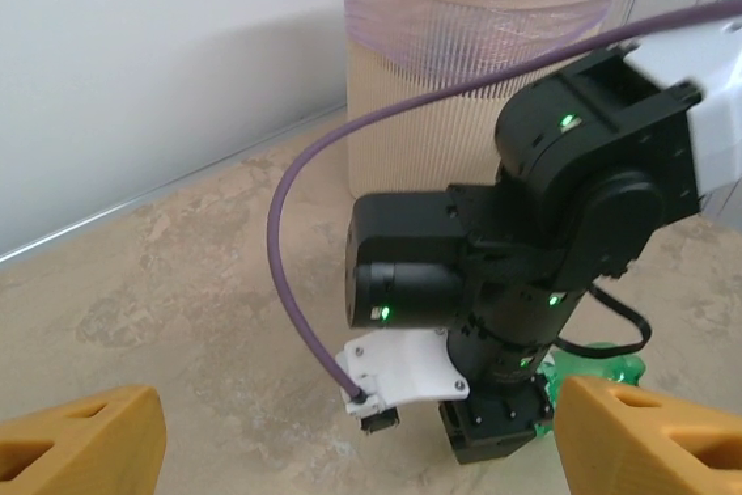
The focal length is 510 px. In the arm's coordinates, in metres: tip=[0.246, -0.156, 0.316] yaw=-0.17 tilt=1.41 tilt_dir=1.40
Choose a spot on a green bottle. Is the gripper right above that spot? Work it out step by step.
Green bottle: at (627, 368)
Spot straight below the gripper: below the picture
Offset right in the picture ~ 0.225 m
Offset up in the picture ~ 0.203 m
Picture right, in the arm's axes = (cos(yaw), sin(yaw)) = (cos(-0.17), sin(-0.17)) = (0.986, -0.169)
Picture up, in the arm's axes = (-sin(yaw), cos(yaw)) = (0.169, 0.986)
Move = offset right * picture right + offset up * picture up = 0.225 * (0.986, -0.169) + 0.203 * (0.169, 0.986) = (0.256, 0.162) m
Target = tip + move = (0.246, -0.156) + (0.256, 0.162) = (0.502, 0.006) m
Length of the move = sqrt(0.256**2 + 0.162**2) = 0.303 m
Lined up (within 0.02 m)? 0.303 >= 0.02, so no
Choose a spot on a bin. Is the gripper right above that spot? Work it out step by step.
Bin: at (427, 29)
Spot straight below the gripper: below the picture
Offset right in the picture ~ 0.063 m
Offset up in the picture ~ 0.394 m
Picture right, in the arm's axes = (cos(yaw), sin(yaw)) = (cos(-0.17), sin(-0.17)) = (0.986, -0.169)
Picture up, in the arm's axes = (-sin(yaw), cos(yaw)) = (0.169, 0.986)
Move = offset right * picture right + offset up * picture up = 0.063 * (0.986, -0.169) + 0.394 * (0.169, 0.986) = (0.129, 0.378) m
Target = tip + move = (0.246, -0.156) + (0.129, 0.378) = (0.375, 0.222) m
Length of the move = sqrt(0.129**2 + 0.378**2) = 0.399 m
Lined up (within 0.02 m)? 0.399 >= 0.02, so no
